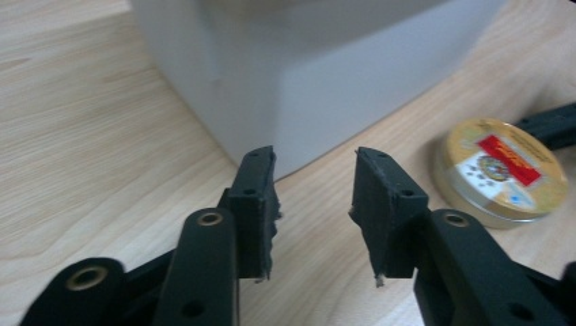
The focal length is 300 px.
**Question:** How far apart are the white box seen at x=319, y=75 and point x=370, y=132 in real space, point to point? Use inches. A rough figure will do.
**Answer:** approximately 4 in

**Question:** in the picture how much farther away the white box seen at x=319, y=75 is than point x=241, y=216
Use inches. A rough figure will do.
**Answer:** approximately 2 in

**Question:** So how far away from us is point x=132, y=249 in this picture? Use inches. A rough figure will do.
**Answer:** approximately 6 in

**Question:** What's the depth to point x=113, y=105? Use inches. A rough figure will do.
**Answer:** approximately 8 in

**Question:** distance camera point x=304, y=234
Use inches. A rough figure will do.
**Answer:** approximately 6 in

**Question:** Straight-line distance, point x=141, y=136 to point x=241, y=216? Use inches. A rough figure will do.
**Answer:** approximately 6 in

**Question:** Measure how far point x=304, y=234 and point x=132, y=249 are from each other. Use inches. A rough figure will do.
**Answer:** approximately 4 in

**Question:** Looking at this photo, what's the depth of point x=141, y=136? Use inches. A rough figure will do.
**Answer:** approximately 8 in

